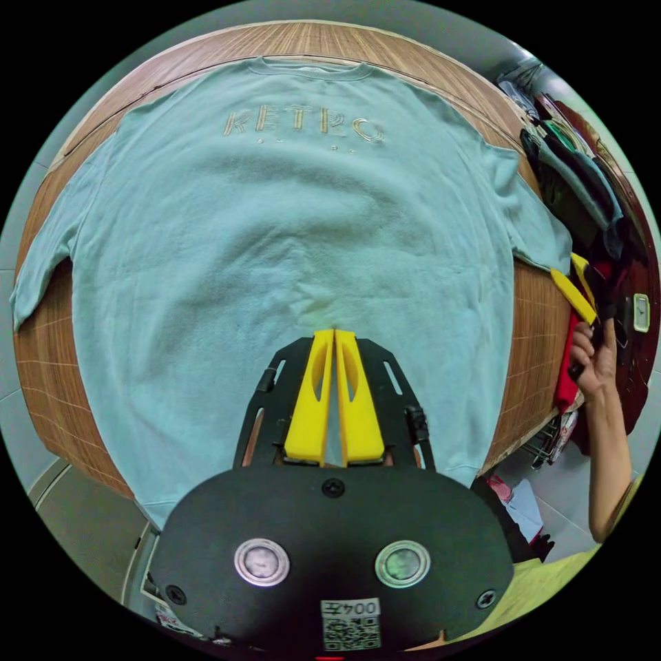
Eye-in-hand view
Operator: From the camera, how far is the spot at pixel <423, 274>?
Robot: 181 millimetres
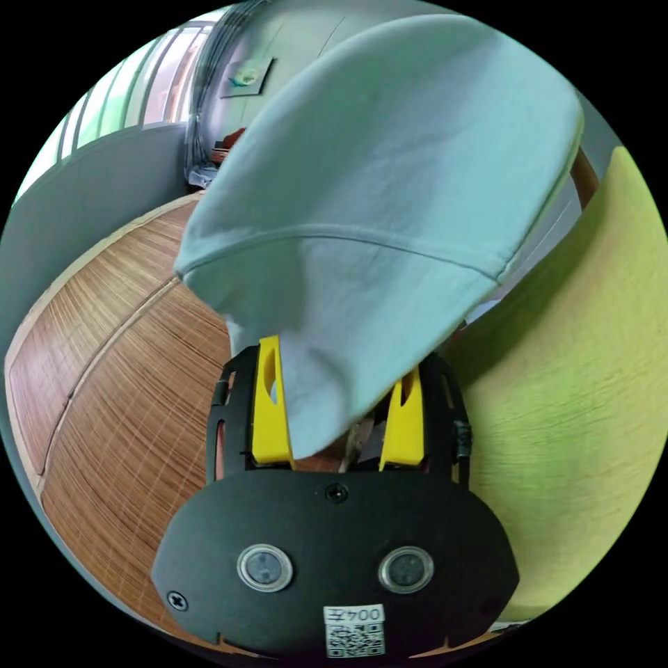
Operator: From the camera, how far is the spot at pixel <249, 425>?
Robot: 70 millimetres
